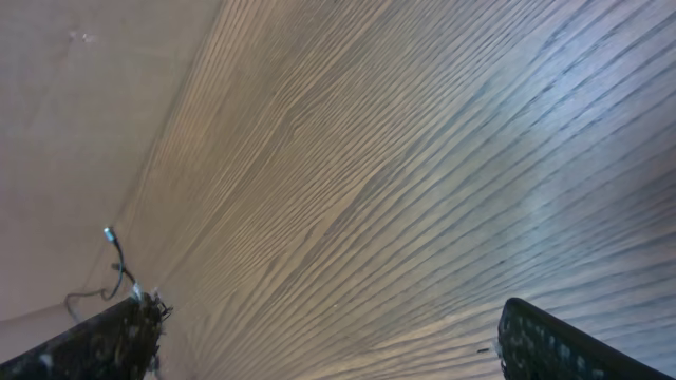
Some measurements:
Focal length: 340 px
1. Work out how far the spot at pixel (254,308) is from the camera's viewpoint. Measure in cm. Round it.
41 cm
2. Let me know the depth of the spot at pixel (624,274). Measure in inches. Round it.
7 in
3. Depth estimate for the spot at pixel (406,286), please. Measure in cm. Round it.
27 cm
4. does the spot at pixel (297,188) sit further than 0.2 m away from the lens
Yes
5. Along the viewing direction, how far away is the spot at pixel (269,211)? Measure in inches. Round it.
14 in
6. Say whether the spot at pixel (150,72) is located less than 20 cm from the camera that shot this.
No
